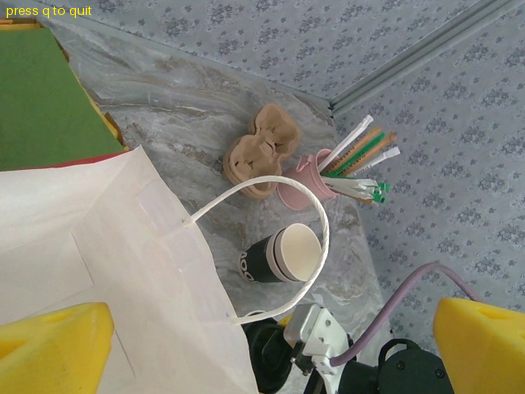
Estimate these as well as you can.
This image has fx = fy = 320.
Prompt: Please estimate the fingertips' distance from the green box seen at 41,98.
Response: around 42.4 cm

